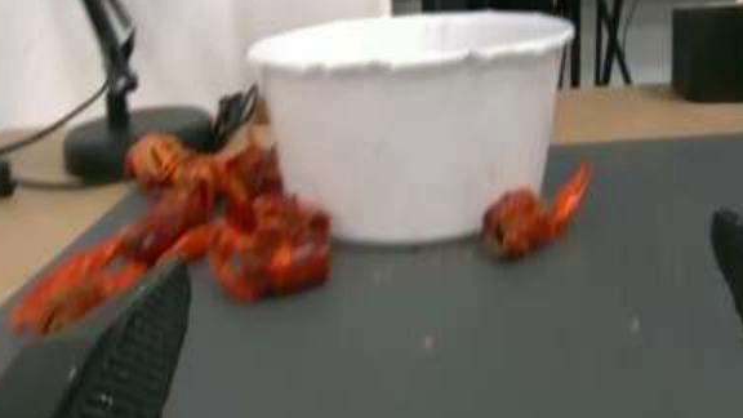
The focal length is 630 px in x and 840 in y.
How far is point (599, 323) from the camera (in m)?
0.304
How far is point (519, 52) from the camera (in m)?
0.358
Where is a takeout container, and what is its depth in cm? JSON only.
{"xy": [409, 120], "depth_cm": 35.7}
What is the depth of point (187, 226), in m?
0.409
